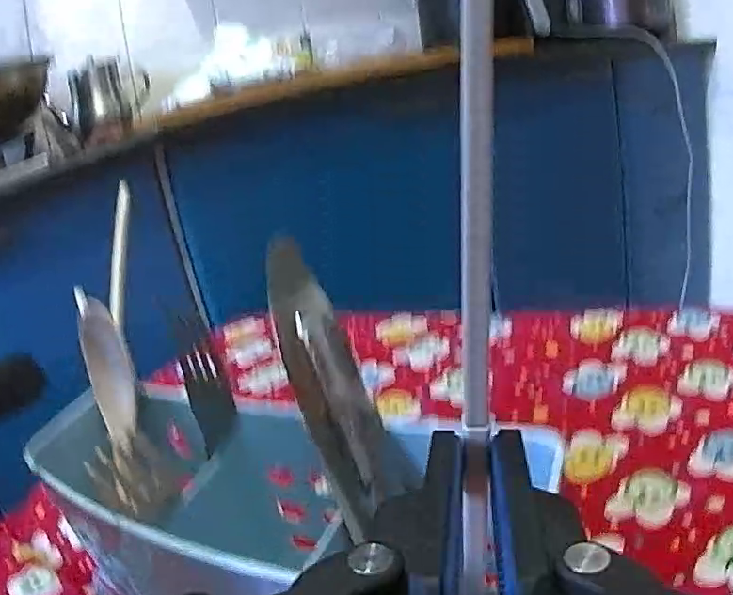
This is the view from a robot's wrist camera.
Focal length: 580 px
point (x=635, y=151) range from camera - 108.4 cm.
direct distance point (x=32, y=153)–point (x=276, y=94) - 44.2 cm.
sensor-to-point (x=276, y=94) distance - 66.5 cm.
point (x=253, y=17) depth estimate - 113.4 cm.
